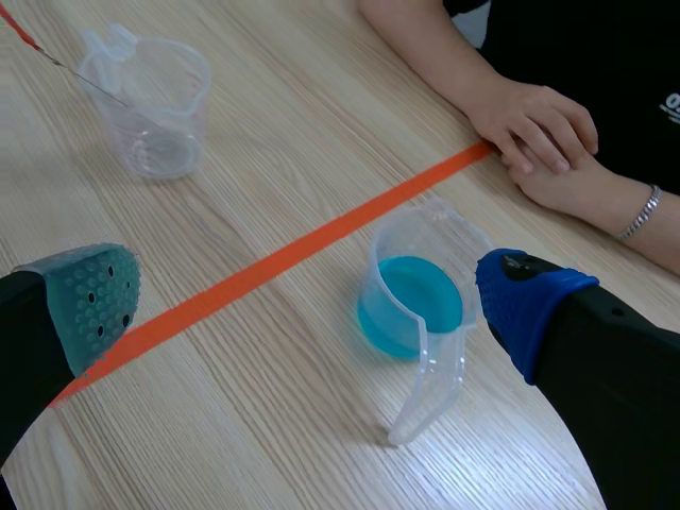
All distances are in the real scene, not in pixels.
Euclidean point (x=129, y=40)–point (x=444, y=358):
34cm
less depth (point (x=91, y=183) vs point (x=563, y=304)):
point (x=563, y=304)
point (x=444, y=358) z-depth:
24cm
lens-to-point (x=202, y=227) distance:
35cm
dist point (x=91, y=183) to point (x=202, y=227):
10cm
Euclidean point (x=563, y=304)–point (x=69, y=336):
10cm
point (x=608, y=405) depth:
7cm
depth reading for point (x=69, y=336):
9cm
